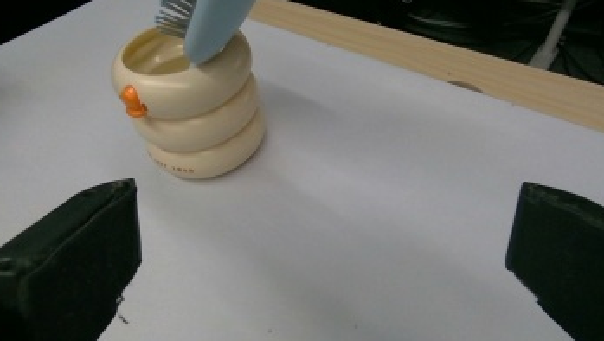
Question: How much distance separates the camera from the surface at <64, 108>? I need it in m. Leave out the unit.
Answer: 0.393

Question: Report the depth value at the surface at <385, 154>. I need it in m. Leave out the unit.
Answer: 0.311

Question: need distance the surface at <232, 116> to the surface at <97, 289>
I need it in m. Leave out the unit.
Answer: 0.214

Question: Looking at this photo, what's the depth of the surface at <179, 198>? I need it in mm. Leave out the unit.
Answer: 299

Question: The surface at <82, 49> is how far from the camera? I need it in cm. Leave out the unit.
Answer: 47.4

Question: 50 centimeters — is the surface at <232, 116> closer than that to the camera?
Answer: yes

